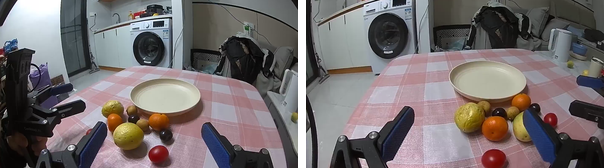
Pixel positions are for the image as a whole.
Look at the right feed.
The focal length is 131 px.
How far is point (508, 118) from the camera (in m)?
0.22
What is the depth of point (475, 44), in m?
1.49
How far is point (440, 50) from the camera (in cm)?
143.3
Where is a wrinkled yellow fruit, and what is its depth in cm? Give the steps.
Pixel: (468, 117)
Opposite edges: (455, 123), (484, 111)
Apparent span = √((484 - 455)² + (123 - 111)²) = 31 px
Real span ≈ 4.6 cm
Distance from the camera = focal length × real span / apparent span = 131 × 4.6 / 31 = 19.4 cm
